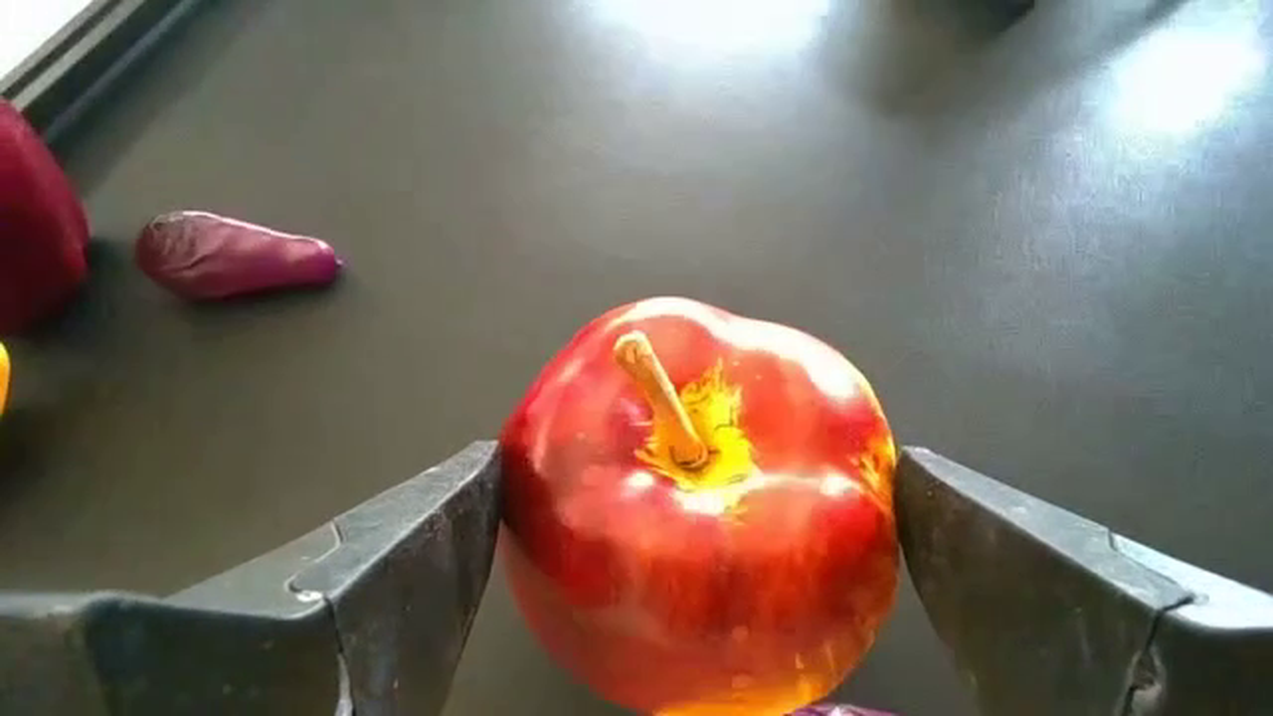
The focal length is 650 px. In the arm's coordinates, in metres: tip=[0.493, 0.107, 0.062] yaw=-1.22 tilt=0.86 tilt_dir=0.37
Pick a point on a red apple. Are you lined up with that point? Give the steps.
Red apple: pixel (697, 500)
Where the gripper would land if lowered straight down: (701, 476)
Error right in the picture ≈ -0.002 m
Error up in the picture ≈ -0.009 m
Picture right, in the arm's axes = (cos(yaw), sin(yaw)) = (cos(-1.22), sin(-1.22)) = (0.344, -0.939)
Picture up, in the arm's axes = (-sin(yaw), cos(yaw)) = (0.939, 0.344)
Move = error right × picture right + error up × picture up = -0.002 × (0.344, -0.939) + (-0.009) × (0.939, 0.344) = (-0.009, -0.001) m
Target = tip + move = (0.493, 0.107) + (-0.009, -0.001) = (0.484, 0.106) m
Distance to move = √((-0.009)² + (-0.001)²) = 0.009 m
Lined up (within 0.02 m)? 0.009 < 0.02, so yes
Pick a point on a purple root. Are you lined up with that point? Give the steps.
Purple root: pixel (235, 255)
Where the gripper would land if lowered straight down: (701, 476)
Error right in the picture ≈ -0.135 m
Error up in the picture ≈ 0.087 m
Picture right, in the arm's axes = (cos(yaw), sin(yaw)) = (cos(-1.22), sin(-1.22)) = (0.344, -0.939)
Picture up, in the arm's axes = (-sin(yaw), cos(yaw)) = (0.939, 0.344)
Move = error right × picture right + error up × picture up = -0.135 × (0.344, -0.939) + 0.087 × (0.939, 0.344) = (0.035, 0.157) m
Target = tip + move = (0.493, 0.107) + (0.035, 0.157) = (0.528, 0.264) m
Distance to move = √(0.035² + 0.157²) = 0.161 m
Lined up (within 0.02 m)? 0.161 ≥ 0.02, so no
